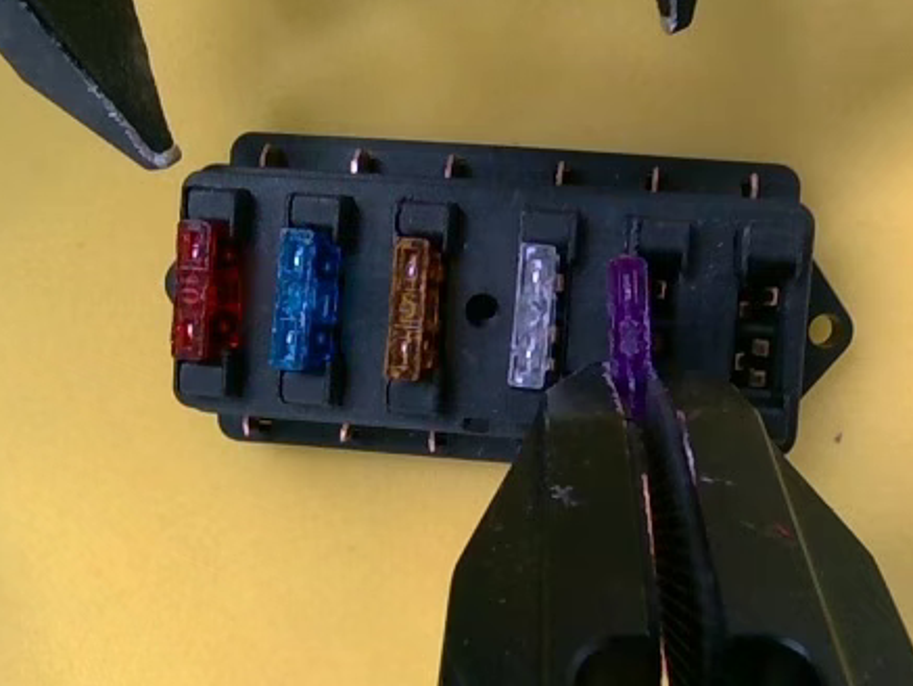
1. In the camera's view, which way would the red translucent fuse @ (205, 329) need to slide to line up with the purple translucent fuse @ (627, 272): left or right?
Right.
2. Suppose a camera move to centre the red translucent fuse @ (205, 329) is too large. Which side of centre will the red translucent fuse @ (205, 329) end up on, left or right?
Right.
